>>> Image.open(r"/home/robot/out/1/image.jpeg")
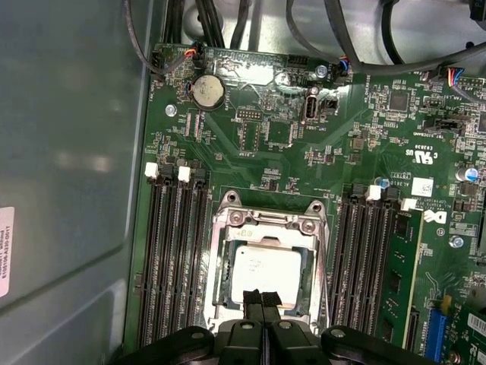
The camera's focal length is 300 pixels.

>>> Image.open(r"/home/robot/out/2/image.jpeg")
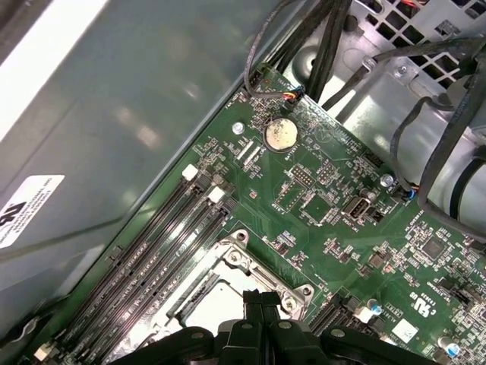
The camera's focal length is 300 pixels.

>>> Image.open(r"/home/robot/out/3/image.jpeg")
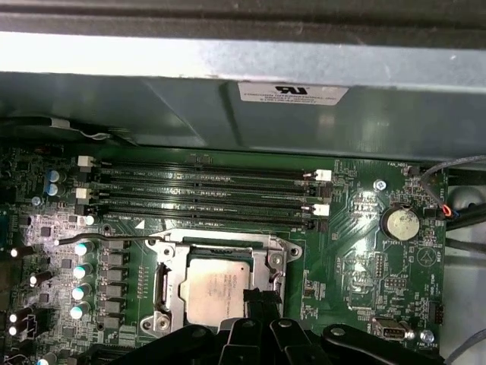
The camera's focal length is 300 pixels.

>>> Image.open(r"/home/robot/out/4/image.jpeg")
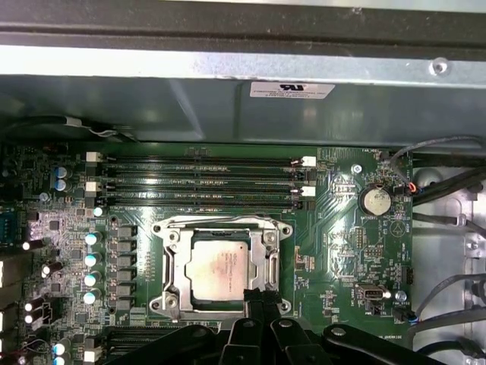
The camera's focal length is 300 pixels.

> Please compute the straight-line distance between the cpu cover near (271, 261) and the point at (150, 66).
17.0 centimetres.
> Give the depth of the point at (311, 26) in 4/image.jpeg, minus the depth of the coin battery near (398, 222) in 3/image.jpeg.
-11.5 centimetres.
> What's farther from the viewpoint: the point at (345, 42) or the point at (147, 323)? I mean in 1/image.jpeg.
The point at (147, 323).
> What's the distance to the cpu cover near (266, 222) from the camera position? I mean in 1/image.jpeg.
19.2 centimetres.
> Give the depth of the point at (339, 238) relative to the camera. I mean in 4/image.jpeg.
22.3 centimetres.
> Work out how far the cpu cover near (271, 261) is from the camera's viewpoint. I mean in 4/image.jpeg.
21.5 centimetres.
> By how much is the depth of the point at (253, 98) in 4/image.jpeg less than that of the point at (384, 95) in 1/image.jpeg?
7.0 centimetres.
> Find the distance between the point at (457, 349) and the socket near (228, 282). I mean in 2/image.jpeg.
14.9 centimetres.
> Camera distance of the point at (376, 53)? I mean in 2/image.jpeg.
20.7 centimetres.
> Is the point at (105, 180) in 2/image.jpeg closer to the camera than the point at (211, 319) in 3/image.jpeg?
Yes.
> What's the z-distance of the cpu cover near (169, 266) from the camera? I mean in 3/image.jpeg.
19.5 centimetres.
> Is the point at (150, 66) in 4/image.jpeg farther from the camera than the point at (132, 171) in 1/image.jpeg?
No.
